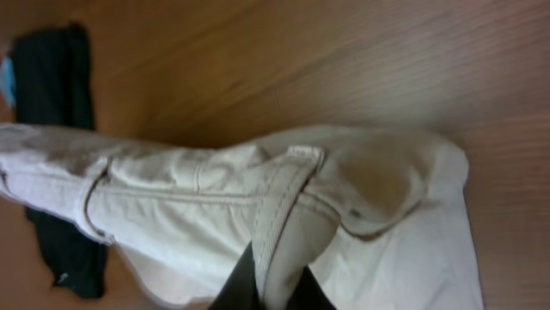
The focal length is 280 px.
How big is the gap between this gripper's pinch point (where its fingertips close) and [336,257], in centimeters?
26.7

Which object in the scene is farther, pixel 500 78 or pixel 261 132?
pixel 261 132

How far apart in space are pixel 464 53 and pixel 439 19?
42 mm

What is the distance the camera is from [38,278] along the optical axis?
30.39 inches

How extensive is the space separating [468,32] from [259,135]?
258 millimetres

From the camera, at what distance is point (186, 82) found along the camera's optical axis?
437 millimetres

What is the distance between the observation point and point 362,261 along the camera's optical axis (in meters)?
0.328

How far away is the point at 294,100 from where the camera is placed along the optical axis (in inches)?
14.09

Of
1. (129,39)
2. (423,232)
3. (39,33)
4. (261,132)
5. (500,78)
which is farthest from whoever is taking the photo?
(39,33)

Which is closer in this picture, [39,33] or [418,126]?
[418,126]

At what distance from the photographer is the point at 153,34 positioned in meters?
0.458

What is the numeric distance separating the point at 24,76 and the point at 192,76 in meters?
0.450

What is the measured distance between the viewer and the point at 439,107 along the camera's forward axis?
285 mm

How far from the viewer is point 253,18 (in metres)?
0.370

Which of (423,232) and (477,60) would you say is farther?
(423,232)

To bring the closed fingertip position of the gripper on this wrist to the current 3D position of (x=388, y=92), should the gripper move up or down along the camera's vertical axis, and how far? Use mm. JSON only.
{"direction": "up", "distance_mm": 102}

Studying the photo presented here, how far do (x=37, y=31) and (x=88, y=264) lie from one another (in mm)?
508

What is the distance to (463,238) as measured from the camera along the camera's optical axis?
0.296 m

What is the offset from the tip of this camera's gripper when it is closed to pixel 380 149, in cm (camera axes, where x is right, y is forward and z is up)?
(12.2, 21.9, 4.0)

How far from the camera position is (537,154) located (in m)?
0.254

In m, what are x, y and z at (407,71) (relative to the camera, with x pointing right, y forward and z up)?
(0.143, 0.294, 0.088)

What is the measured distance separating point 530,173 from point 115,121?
61.2 cm

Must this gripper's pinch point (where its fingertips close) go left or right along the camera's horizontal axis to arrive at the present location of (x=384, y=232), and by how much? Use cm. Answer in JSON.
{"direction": "right", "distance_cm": 12.9}

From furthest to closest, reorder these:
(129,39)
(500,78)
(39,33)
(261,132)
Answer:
1. (39,33)
2. (129,39)
3. (261,132)
4. (500,78)

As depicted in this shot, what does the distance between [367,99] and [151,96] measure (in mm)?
355

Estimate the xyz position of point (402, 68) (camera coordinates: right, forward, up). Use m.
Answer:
(0.139, 0.296, 0.091)

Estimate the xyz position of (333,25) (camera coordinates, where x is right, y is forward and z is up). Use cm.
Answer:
(7.1, 32.4, 14.9)
